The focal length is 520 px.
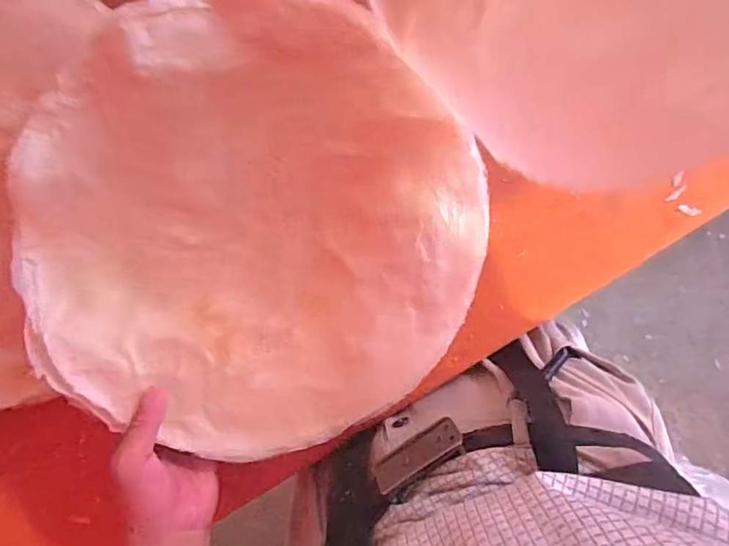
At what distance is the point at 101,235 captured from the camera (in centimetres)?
42.2

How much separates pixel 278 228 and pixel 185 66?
0.472 feet

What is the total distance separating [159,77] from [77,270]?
164mm

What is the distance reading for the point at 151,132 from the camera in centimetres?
42.0

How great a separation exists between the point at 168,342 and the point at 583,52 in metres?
0.357

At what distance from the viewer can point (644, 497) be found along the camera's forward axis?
0.273m

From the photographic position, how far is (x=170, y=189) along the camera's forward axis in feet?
1.398

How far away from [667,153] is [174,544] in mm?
410

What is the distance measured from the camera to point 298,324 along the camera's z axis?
0.440 m

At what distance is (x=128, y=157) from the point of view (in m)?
0.421

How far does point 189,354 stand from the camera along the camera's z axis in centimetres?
41.9

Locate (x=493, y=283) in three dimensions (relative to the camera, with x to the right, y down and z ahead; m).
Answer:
(0.112, 0.009, 0.450)

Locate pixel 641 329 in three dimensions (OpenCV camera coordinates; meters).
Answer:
(0.662, 0.135, 1.229)

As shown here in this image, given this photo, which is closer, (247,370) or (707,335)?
(247,370)

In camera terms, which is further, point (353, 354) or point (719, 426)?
point (719, 426)

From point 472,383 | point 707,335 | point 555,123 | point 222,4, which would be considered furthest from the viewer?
point 707,335

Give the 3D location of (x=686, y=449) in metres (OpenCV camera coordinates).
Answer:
(0.775, 0.426, 1.232)

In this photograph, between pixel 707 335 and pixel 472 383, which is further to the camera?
pixel 707 335

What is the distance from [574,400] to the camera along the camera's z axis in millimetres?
383

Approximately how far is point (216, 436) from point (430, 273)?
215 mm

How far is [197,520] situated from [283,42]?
374mm

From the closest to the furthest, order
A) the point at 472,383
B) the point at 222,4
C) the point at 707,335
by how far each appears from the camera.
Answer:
the point at 222,4
the point at 472,383
the point at 707,335

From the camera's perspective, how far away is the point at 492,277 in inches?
17.69
